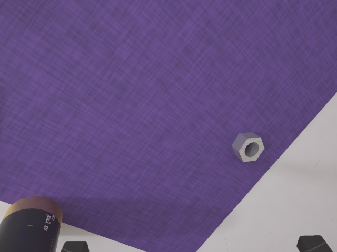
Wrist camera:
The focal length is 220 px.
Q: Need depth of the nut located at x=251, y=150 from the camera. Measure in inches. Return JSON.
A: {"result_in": 9.0}
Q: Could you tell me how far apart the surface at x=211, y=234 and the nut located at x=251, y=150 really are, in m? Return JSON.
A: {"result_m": 0.119}
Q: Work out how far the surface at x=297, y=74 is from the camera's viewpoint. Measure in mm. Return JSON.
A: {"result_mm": 220}
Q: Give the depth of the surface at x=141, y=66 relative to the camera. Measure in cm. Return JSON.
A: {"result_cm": 17.3}
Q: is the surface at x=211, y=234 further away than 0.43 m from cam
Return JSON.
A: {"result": false}
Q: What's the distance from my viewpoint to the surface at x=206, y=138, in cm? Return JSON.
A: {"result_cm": 21.5}
